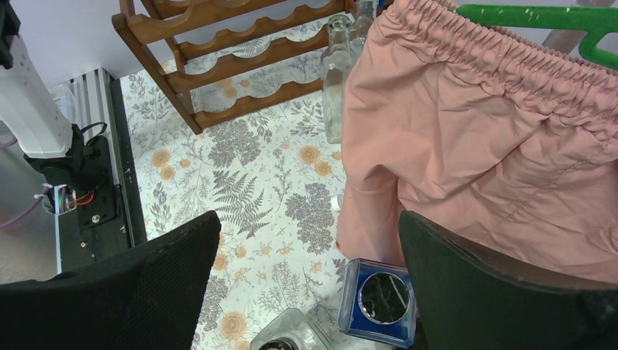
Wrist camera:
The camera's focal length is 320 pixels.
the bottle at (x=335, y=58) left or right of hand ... Right.
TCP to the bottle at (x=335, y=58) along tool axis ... 325 millimetres.
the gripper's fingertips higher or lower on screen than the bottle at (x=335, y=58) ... Lower.
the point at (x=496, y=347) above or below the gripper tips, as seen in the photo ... Below.
